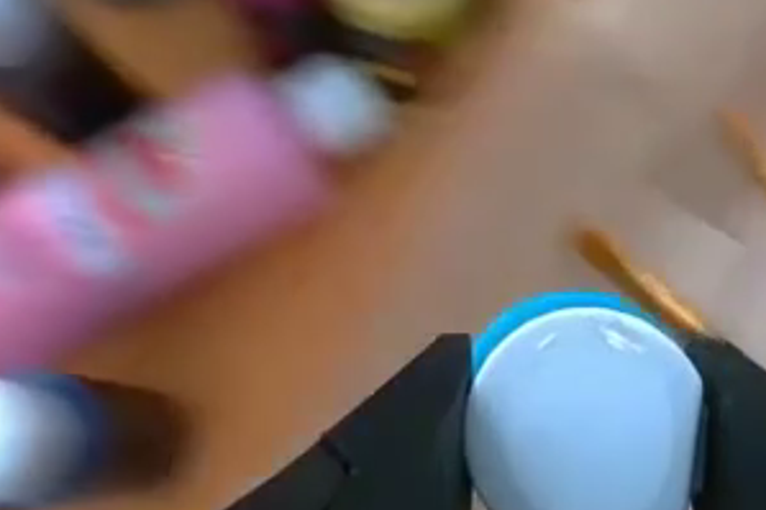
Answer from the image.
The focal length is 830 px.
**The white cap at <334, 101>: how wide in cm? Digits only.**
2.7

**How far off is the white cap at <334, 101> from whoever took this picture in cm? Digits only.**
25.3

